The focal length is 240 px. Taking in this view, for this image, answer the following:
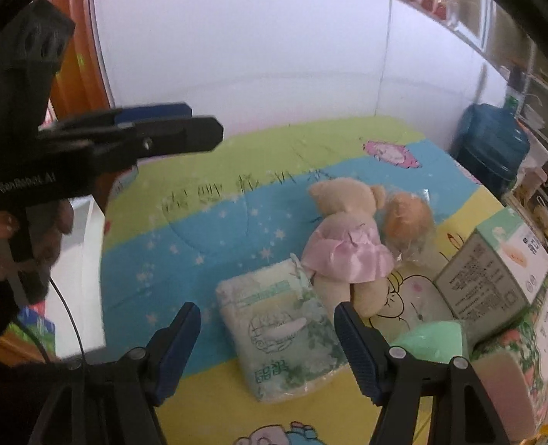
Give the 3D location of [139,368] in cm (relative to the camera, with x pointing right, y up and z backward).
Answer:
(-4.5, -4.8, -5.8)

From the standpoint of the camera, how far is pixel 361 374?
72 millimetres

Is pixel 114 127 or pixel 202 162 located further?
pixel 202 162

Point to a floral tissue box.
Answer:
(541, 342)

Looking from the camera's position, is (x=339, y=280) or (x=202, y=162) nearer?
(x=339, y=280)

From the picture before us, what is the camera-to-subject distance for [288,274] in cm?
12.9

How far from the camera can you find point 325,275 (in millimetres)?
137

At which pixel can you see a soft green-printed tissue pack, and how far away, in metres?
(283, 339), 0.107 metres

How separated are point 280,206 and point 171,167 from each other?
5.88 inches

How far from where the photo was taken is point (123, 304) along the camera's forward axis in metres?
0.143

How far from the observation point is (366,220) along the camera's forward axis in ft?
0.504

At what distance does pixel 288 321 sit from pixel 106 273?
159mm

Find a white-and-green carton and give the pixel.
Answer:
(491, 265)

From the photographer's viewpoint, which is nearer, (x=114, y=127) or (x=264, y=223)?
(x=114, y=127)

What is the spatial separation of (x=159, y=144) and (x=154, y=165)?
20.8 centimetres

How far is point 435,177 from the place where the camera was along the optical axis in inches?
10.10

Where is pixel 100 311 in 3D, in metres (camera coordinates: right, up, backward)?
(-0.137, -0.067, -0.139)

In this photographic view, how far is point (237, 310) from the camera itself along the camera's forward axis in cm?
12.4

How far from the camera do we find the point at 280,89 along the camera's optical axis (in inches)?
12.20

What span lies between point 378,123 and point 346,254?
332mm

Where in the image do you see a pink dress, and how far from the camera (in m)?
[345, 242], 0.143 m
